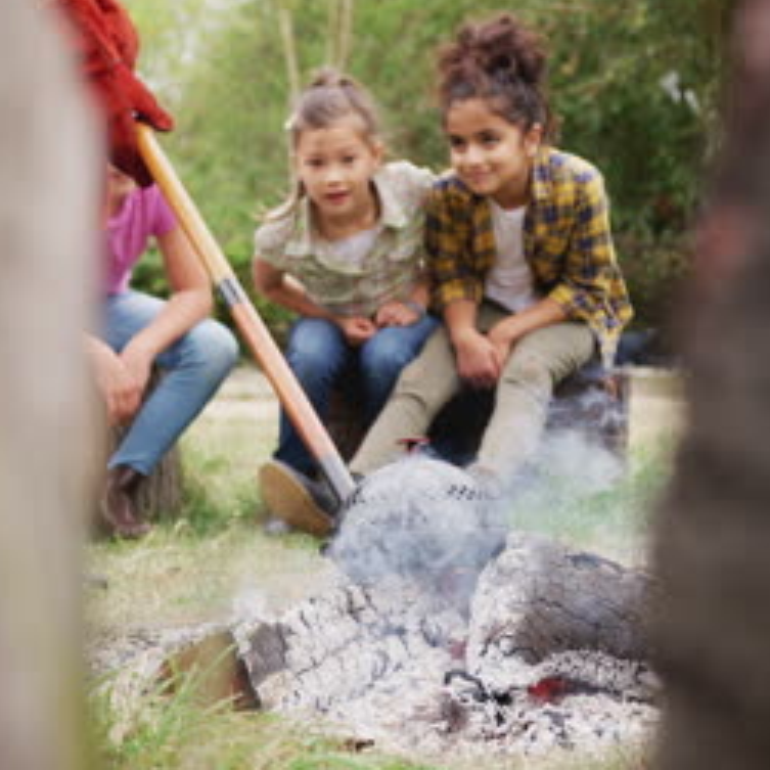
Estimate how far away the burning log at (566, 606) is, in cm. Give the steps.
Endpoints: (471, 596), (645, 596)
Actual span ≈ 37.3 cm
Span in pixels = 645 - 471 = 174 px
Focal length ≈ 1320 px
Distance = focal length · actual span / span in pixels = 1320 · 37.3 / 174 = 283.0 cm
